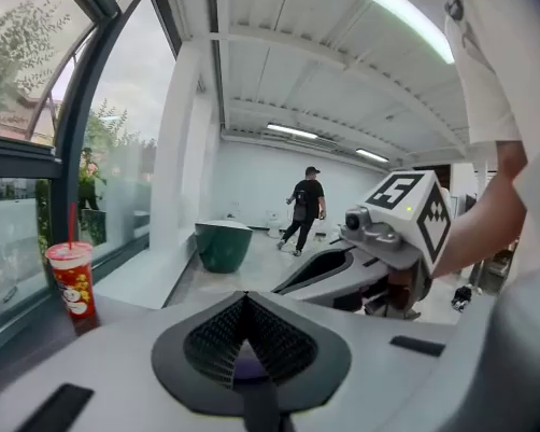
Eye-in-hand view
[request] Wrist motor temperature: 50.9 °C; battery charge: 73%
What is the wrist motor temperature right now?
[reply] 50.9 °C
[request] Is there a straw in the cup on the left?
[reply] Yes, a red straw is sticking out of the cup.
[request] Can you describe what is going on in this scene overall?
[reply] The view looks past a dark gripper into a bright white room with a metal-beamed ceiling and large windows on the left. A person in dark clothes is walking in the background near a dark green tub, and a red patterned cup with a straw sits on the left. On the right, someone's arm is next to a device with black-and-white markers on it.
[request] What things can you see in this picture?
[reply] I can see a gripper, a patterned cup with a straw, a green tub, windows, ceiling lights, a device with black-and-white markers, a walking person and another person's arm.
[request] What distance is the point at (310, 120) from the camera at? A rough figure will do.
[reply] About 3.3 m
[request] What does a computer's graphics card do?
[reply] It handles the calculations needed to draw images and video on the screen.
[request] The point at (250, 144) closer than the dark green bin near (224, 246)? Return a boolean.
[reply] False
